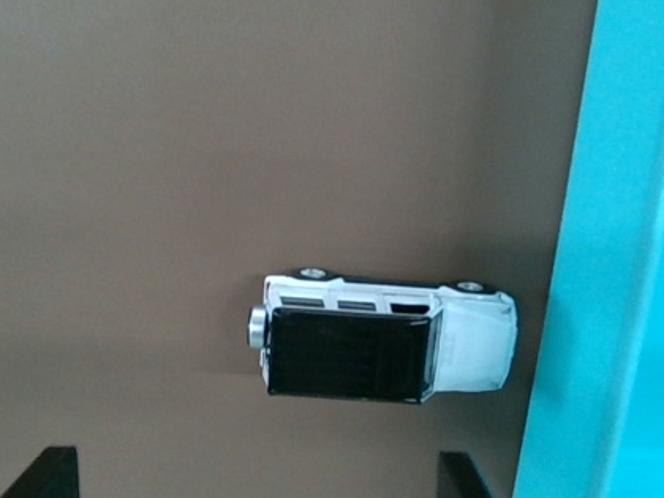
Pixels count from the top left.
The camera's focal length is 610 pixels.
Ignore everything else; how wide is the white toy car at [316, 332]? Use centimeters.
~5.7 cm.
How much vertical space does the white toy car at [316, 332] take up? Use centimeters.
~4.9 cm.
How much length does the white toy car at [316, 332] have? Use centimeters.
~12.6 cm.
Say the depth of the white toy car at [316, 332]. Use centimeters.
~27.0 cm.
